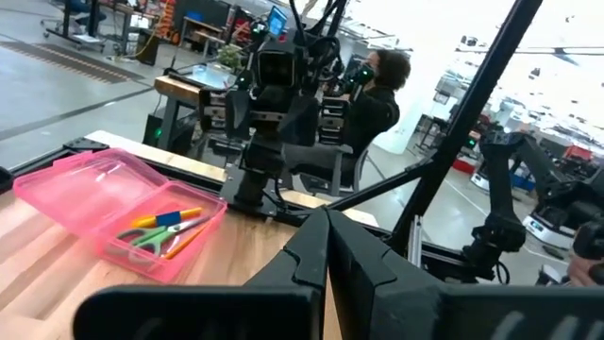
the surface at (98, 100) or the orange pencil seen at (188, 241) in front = the orange pencil seen at (188, 241)
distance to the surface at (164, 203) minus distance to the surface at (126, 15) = -4.4 m
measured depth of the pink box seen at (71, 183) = 0.5 m
